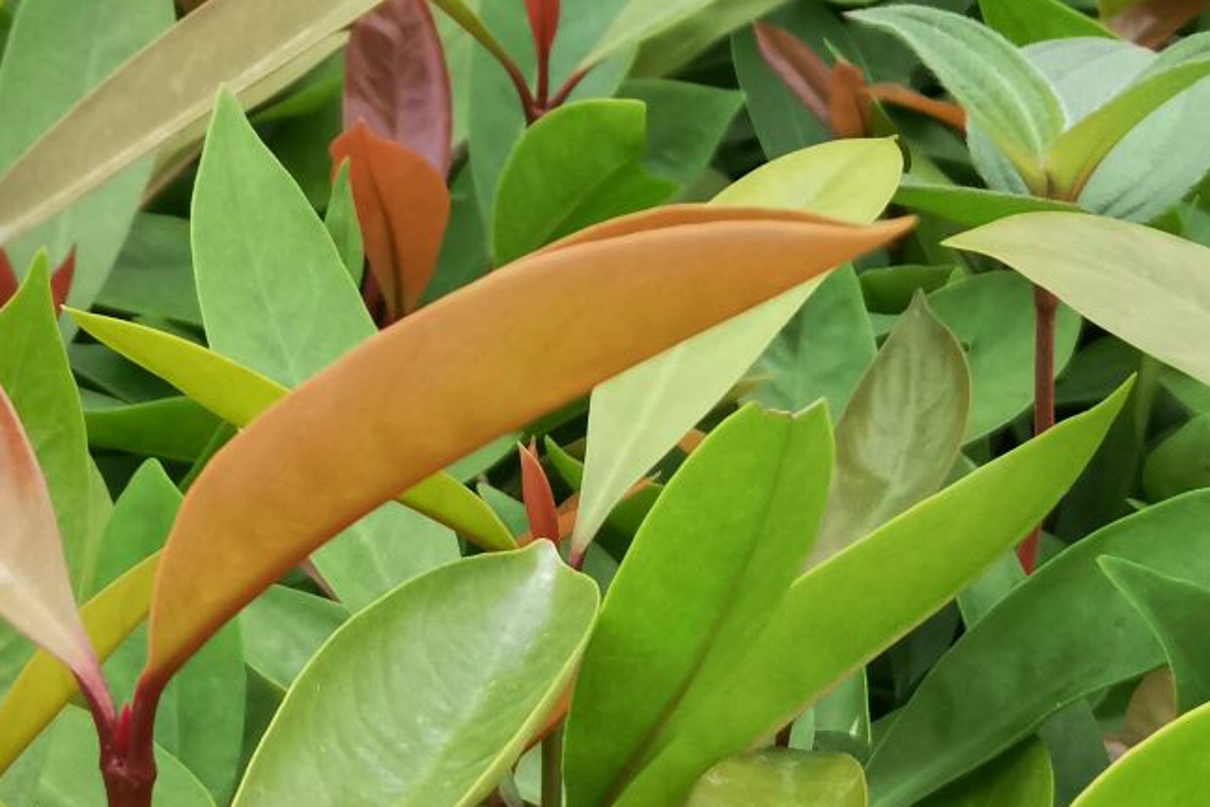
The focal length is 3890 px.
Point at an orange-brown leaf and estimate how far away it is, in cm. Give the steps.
Position in the image: (469, 391)
Endpoints: (159, 570), (895, 223)
Apparent span = √((895 − 159)² + (570 − 223)²) = 814 px
True span ≈ 7.6 cm
Distance from the camera = focal length × true span / apparent span = 3890 × 7.6 / 814 = 36.3 cm
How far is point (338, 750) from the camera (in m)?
0.42
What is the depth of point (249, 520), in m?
0.38
